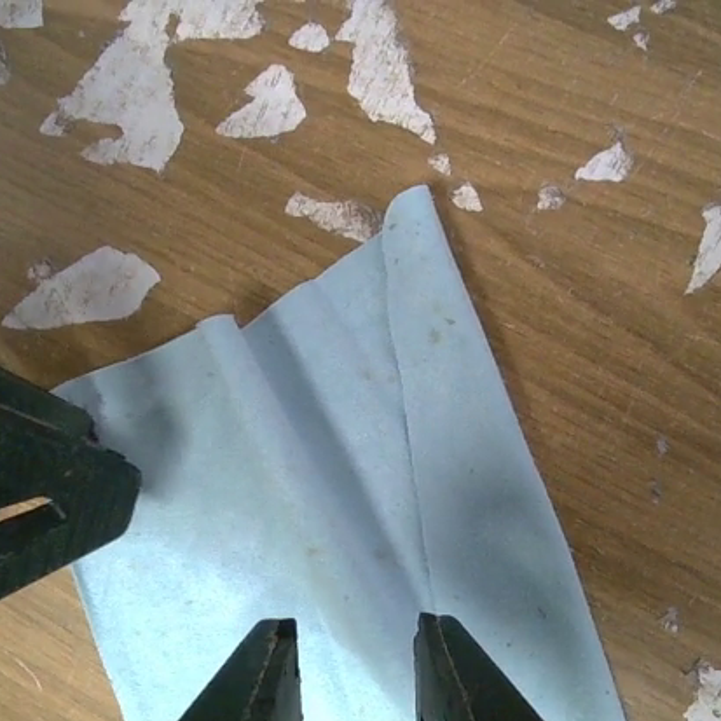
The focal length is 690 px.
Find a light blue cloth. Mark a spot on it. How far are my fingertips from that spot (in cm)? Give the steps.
Where the fingertips would meet: at (357, 656), depth: about 9.6 cm
Light blue cloth: at (329, 453), depth: about 13.5 cm
Forward = object depth - fingertip depth = 13.5 - 9.6 = 3.9 cm
Right of the fingertips: about -0.5 cm
Down from the fingertips: about -2.7 cm
Straight-line distance = sqrt(forward^2 + right^2 + down^2) = sqrt(3.9^2 + (-0.5)^2 + (-2.7)^2) = 4.8 cm
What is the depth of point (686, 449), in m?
0.123
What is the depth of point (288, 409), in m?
0.136
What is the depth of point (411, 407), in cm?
13.2
